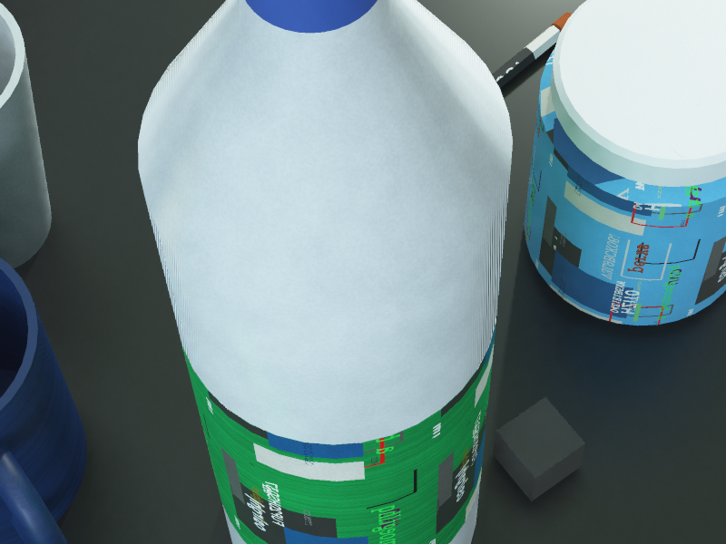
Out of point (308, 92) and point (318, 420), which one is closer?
point (308, 92)

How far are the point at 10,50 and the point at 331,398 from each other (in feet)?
0.756

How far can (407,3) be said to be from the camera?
0.375m

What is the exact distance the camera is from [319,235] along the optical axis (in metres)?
0.380

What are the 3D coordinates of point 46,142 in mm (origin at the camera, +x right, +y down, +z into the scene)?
(-125, -51, 691)

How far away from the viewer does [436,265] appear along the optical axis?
0.393 m

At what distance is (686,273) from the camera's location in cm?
60.8

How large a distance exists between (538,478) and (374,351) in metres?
0.199

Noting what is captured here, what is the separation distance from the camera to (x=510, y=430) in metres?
0.603

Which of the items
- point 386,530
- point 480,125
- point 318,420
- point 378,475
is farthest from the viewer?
point 386,530

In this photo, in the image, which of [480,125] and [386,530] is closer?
[480,125]

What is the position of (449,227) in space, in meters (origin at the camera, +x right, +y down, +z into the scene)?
(0.019, -0.010, 0.391)

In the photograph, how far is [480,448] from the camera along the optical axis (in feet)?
1.757

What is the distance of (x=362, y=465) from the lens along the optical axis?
18.57 inches

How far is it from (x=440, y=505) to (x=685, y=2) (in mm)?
188

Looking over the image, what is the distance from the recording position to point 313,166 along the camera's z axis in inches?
14.58

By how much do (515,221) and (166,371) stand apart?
144 millimetres

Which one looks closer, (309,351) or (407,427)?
(309,351)

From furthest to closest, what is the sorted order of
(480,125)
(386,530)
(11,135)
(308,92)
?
(11,135) → (386,530) → (480,125) → (308,92)

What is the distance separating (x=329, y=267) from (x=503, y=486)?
25.1 cm

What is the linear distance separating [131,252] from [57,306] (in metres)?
0.035

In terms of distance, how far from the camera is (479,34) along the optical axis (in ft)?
2.333

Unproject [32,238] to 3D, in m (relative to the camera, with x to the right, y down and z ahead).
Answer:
(-0.124, -0.013, 0.655)
